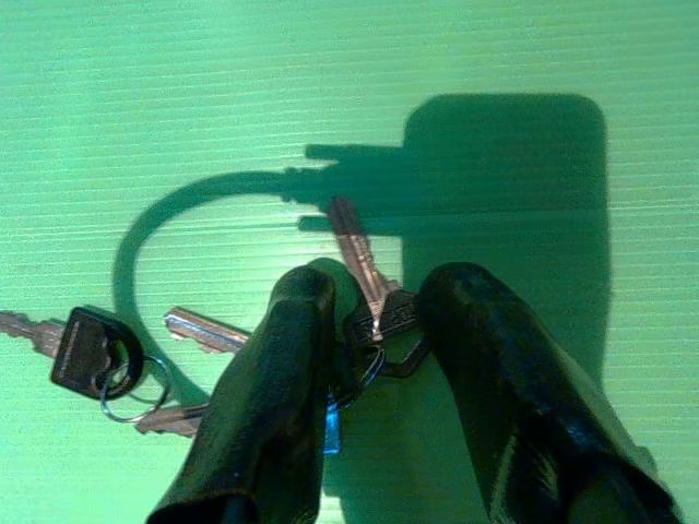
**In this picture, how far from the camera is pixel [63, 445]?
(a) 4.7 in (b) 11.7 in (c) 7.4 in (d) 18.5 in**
a

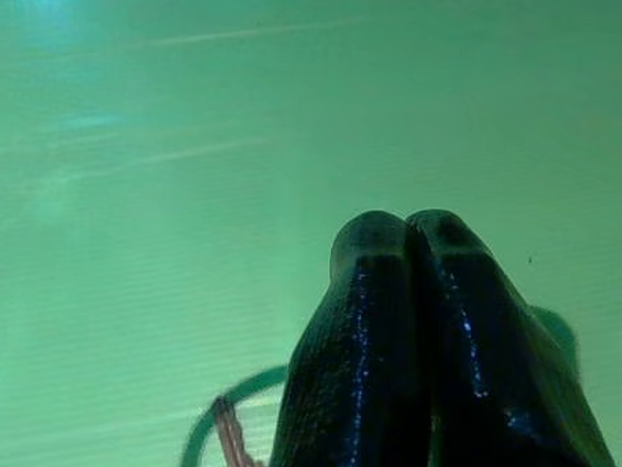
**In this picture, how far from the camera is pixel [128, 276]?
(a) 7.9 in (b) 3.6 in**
a

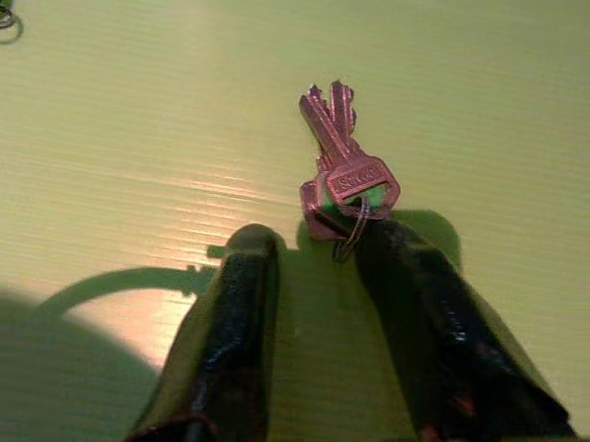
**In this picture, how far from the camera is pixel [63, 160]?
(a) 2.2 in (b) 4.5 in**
b

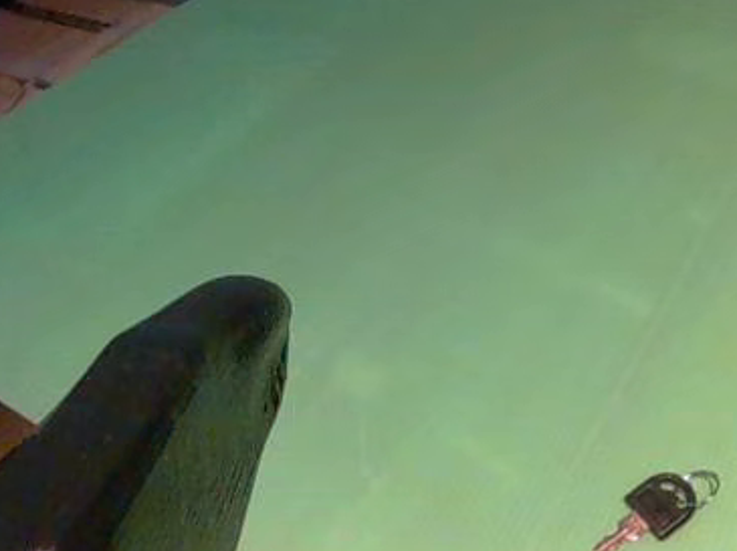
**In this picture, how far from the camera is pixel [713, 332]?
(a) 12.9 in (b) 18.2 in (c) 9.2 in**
a

